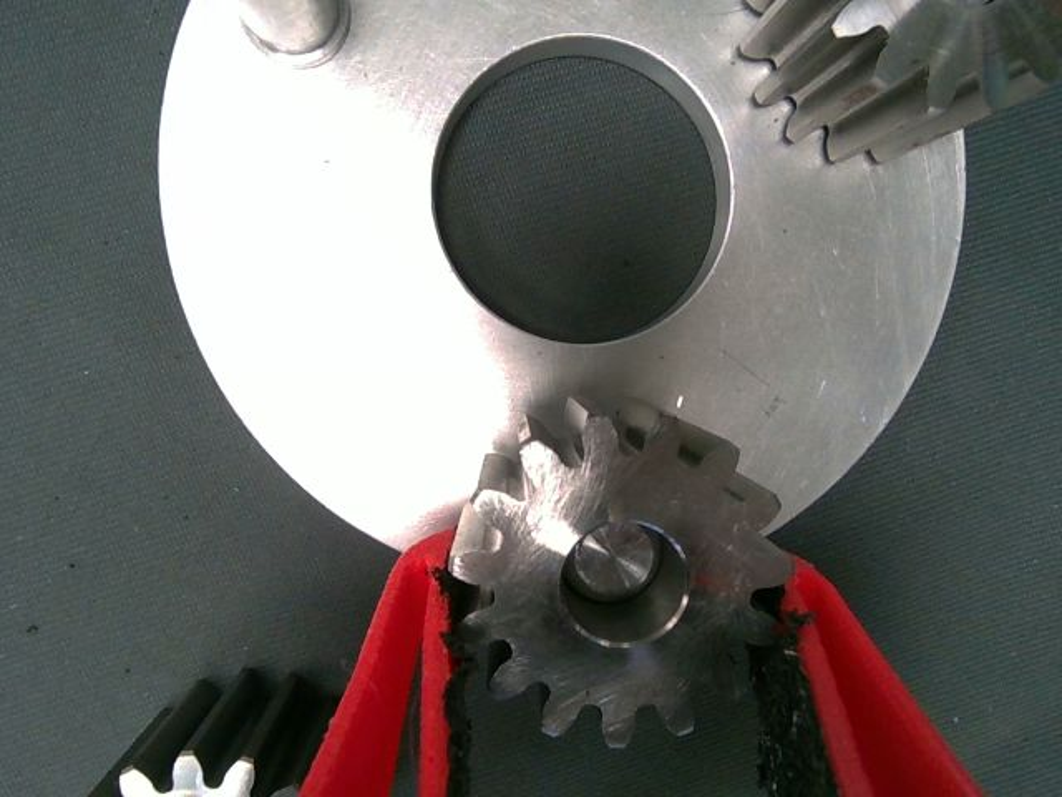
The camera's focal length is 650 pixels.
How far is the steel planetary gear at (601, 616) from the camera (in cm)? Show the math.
True size ≈ 4.0 cm
Edges: (563, 731), (667, 418)
Apparent size = sqrt((667 - 563)^2 + (731 - 418)^2) = 330 px
Depth = focal length * true size / apparent size = 650 * 4.0 / 330 = 7.9 cm
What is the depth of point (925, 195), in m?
0.111
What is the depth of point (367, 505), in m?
0.110
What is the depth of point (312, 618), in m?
0.118
